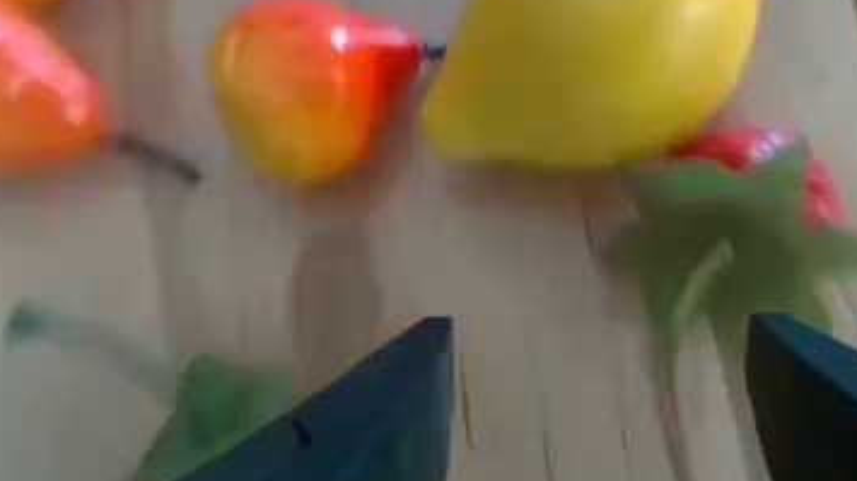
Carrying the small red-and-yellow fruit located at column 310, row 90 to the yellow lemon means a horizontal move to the right in the frame.
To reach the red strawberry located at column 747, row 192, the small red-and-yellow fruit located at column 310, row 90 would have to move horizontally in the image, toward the right.
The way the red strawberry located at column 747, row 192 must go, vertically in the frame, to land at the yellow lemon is up.
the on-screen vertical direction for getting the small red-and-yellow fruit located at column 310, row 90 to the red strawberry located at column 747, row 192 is down
